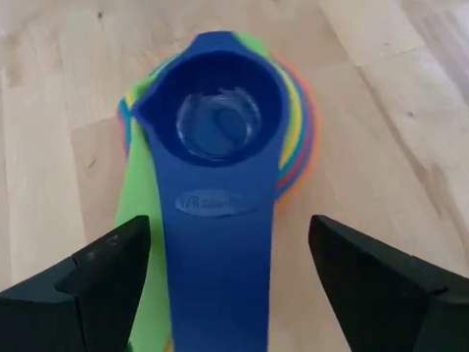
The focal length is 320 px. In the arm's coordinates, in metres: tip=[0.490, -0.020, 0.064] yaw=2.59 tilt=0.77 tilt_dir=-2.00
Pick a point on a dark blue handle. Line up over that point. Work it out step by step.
Dark blue handle: at (214, 256)
Going straight down, the gripper lands at: (231, 234)
Gap right in the picture ≈ -0.007 m
Gap up in the picture ≈ -0.006 m
Picture right, in the arm's axes = (cos(yaw), sin(yaw)) = (cos(2.59), sin(2.59)) = (-0.852, 0.524)
Picture up, in the arm's axes = (-sin(yaw), cos(yaw)) = (-0.524, -0.852)
Move = gap right · picture right + gap up · picture up = -0.007 · (-0.852, 0.524) + (-0.006) · (-0.524, -0.852) = (0.009, 0.001) m
Goal = tip + move = (0.490, -0.020) + (0.009, 0.001) = (0.499, -0.019) m
Distance to move = √(0.009² + 0.001²) = 0.009 m
Lined up to begin with (within 0.02 m)? 0.009 < 0.02, so yes
